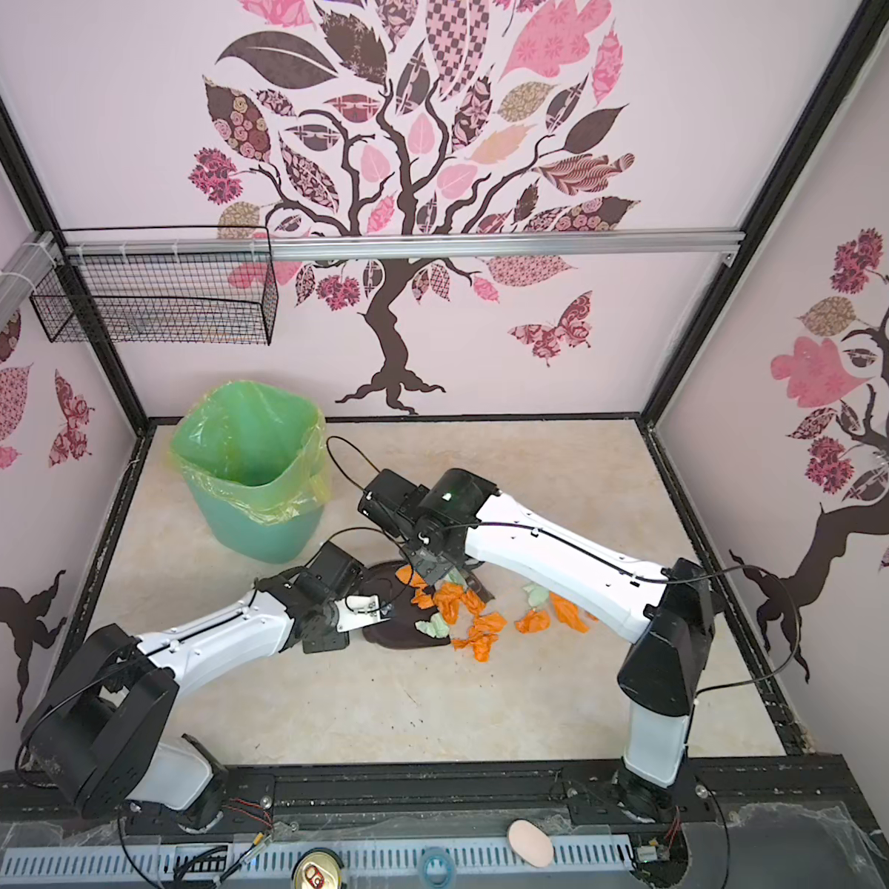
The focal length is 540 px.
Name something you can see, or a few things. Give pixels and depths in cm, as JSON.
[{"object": "green bin with liner", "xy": [252, 458], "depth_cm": 107.5}]
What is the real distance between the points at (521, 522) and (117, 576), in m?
0.78
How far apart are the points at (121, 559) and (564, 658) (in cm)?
81.2
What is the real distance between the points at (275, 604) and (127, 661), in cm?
17.5
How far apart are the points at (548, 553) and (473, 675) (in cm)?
44.5
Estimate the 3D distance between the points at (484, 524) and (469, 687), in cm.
44.6
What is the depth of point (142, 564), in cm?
99.9
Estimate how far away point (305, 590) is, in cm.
69.9
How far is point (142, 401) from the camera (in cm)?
121.9
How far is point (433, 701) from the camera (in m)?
0.85
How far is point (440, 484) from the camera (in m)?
0.57
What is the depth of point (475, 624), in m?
0.91
